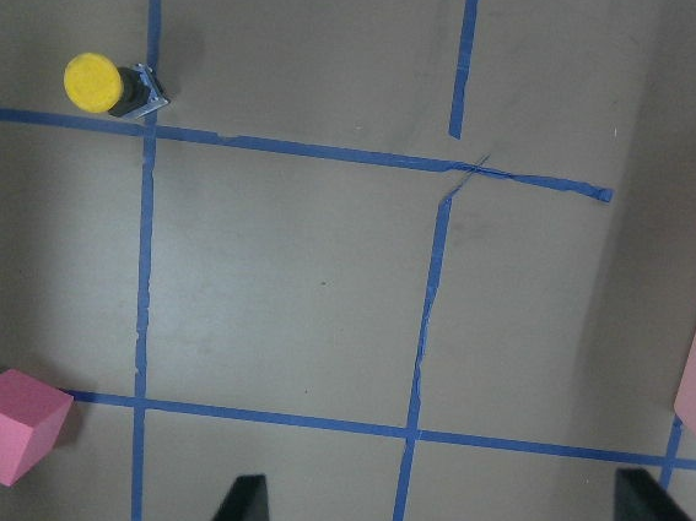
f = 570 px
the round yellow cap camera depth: 0.377 m
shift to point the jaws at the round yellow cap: left: 0.214 m, then up: 0.165 m
